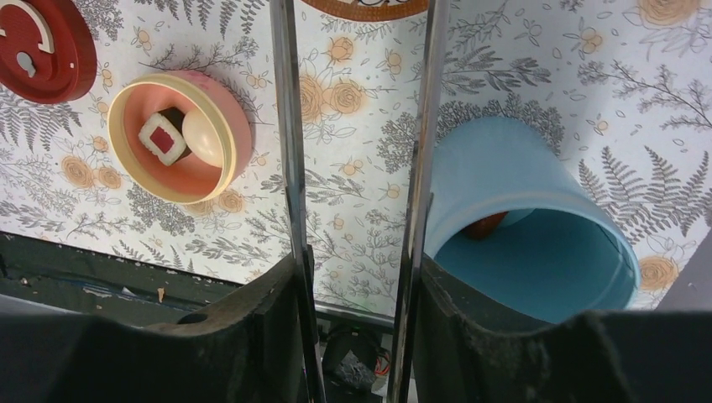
Prompt: How far from the camera would you say the white egg at pixel 203,133 is? Give it in mm. No need to be exact.
Response: 307mm

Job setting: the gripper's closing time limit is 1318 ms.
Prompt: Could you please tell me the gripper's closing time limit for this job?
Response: 1318 ms

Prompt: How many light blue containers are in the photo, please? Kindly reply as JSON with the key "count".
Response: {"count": 1}

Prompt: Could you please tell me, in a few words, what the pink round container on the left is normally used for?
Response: Holding small items

Prompt: How long is the white egg at pixel 203,133 physically? Give it in mm. No need to be exact.
Response: 51mm

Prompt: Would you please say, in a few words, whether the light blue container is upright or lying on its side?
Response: Lying on its side

